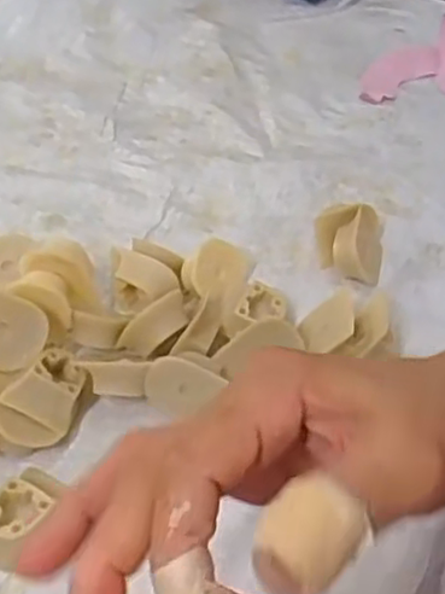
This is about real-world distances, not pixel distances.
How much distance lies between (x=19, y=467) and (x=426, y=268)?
29.0cm

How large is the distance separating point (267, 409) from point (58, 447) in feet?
0.838

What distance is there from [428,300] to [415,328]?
0.025 metres

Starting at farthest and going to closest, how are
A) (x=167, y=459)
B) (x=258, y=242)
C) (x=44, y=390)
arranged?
(x=258, y=242)
(x=44, y=390)
(x=167, y=459)

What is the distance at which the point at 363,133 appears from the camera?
24.57 inches

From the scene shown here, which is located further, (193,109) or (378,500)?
(193,109)

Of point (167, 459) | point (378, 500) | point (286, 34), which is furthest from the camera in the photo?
point (286, 34)

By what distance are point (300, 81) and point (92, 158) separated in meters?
0.204

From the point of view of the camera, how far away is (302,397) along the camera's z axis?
9.14 inches

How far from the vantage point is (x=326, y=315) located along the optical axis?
0.472 meters

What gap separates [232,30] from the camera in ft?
2.390

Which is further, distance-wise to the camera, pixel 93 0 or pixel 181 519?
pixel 93 0

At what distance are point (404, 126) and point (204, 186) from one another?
7.21 inches

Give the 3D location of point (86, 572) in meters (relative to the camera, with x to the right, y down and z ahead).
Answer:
(-0.036, 0.074, 0.223)

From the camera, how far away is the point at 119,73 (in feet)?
2.279

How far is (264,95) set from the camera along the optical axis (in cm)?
66.3

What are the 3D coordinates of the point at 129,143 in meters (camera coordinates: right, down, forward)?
(-0.075, -0.127, 0.625)

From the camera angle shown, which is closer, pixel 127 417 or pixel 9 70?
pixel 127 417

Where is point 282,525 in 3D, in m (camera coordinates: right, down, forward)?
(0.015, 0.055, 0.191)

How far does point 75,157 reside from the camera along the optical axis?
62.4 cm

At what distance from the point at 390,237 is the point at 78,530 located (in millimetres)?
360

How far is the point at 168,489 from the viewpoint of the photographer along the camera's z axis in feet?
0.720

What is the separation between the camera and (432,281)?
51.6 cm
